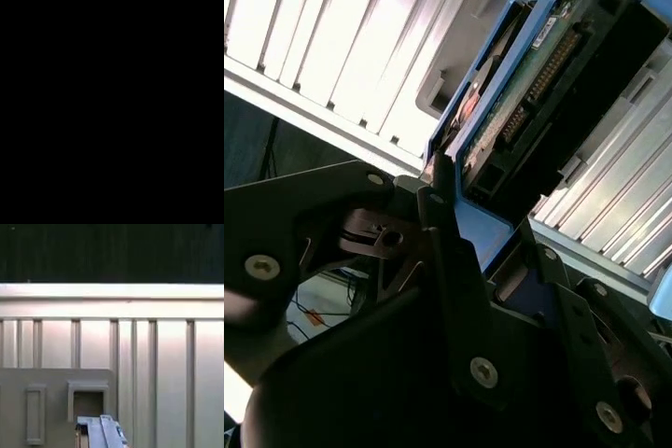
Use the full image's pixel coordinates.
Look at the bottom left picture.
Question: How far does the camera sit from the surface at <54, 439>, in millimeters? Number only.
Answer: 418

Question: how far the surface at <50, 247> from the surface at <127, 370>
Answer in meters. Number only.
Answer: 0.888

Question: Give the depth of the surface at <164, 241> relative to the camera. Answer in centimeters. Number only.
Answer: 127.7

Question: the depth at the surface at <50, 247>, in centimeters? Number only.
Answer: 124.8

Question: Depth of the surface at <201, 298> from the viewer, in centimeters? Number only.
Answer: 44.4

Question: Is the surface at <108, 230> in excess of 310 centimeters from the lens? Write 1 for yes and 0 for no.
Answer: 0

